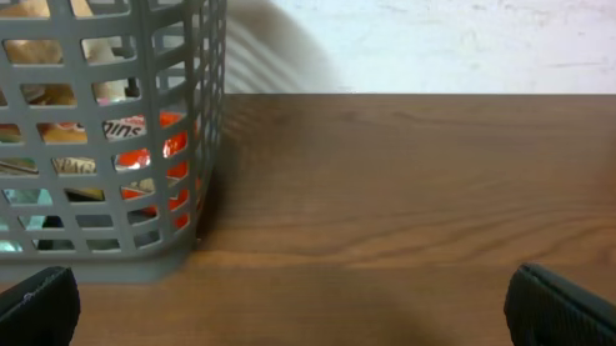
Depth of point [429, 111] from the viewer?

~57.6 centimeters

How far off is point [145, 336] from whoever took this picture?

~27.2 centimeters

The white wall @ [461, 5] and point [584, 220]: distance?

~33.0 centimeters

